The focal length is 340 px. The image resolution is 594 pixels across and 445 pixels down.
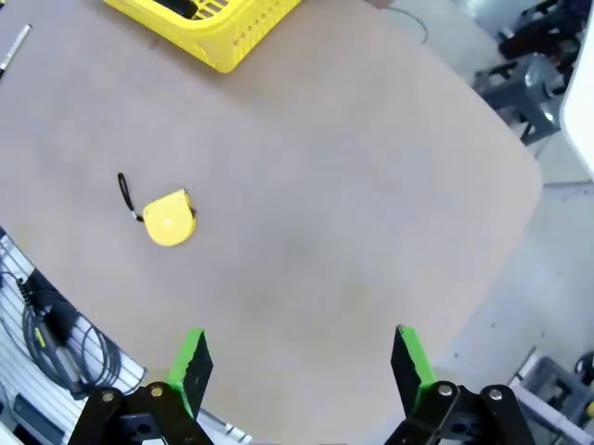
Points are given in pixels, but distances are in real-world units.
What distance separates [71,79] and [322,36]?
0.361 metres

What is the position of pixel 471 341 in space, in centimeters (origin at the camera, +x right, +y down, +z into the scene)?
(87.1, 55.4, 147.3)

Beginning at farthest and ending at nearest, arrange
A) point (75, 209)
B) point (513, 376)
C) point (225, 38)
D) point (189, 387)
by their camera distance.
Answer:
point (513, 376)
point (75, 209)
point (225, 38)
point (189, 387)

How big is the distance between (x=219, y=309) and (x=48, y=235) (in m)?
0.270

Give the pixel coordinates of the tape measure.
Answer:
(169,218)

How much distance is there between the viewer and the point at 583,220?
151.0 cm

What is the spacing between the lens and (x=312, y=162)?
1.339 ft

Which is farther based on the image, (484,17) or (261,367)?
(484,17)

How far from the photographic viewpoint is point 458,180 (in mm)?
426

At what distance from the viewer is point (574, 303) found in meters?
1.537

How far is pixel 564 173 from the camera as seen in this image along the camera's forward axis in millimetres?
1442

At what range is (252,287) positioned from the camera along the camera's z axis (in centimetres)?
41.2

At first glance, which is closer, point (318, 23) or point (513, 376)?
point (318, 23)

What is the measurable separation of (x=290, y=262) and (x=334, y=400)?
209 mm

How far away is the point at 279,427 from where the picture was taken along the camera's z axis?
428mm

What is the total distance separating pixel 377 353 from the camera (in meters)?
0.432

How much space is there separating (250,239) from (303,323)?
0.125 meters

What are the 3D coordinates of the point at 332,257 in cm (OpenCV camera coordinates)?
(4.4, 3.3, 41.8)
